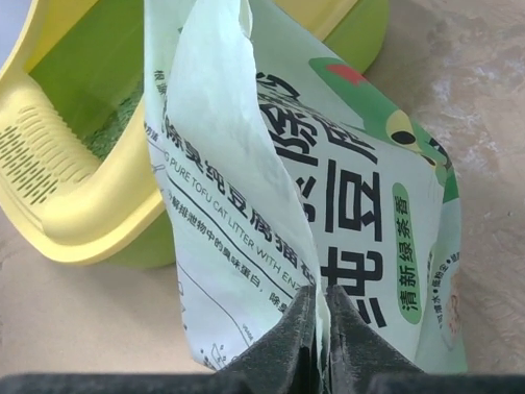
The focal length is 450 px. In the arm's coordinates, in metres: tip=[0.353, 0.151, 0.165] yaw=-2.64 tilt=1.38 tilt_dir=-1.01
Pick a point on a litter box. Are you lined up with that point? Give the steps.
Litter box: at (58, 117)
Spot straight below the gripper: (407, 379)
Offset right in the picture: about -0.268 m
Offset up in the picture: about 0.225 m
Picture right, in the arm's axes = (cos(yaw), sin(yaw)) = (cos(-2.64), sin(-2.64)) = (-0.877, -0.481)
Picture up, in the arm's axes = (-sin(yaw), cos(yaw)) = (0.481, -0.877)
Move = offset right * picture right + offset up * picture up = -0.268 * (-0.877, -0.481) + 0.225 * (0.481, -0.877) = (0.343, -0.068) m
Goal = tip + move = (0.353, 0.151) + (0.343, -0.068) = (0.696, 0.083) m
Length of the move = sqrt(0.343^2 + (-0.068)^2) = 0.350 m
Lined up (within 0.02 m)? 0.350 >= 0.02, so no
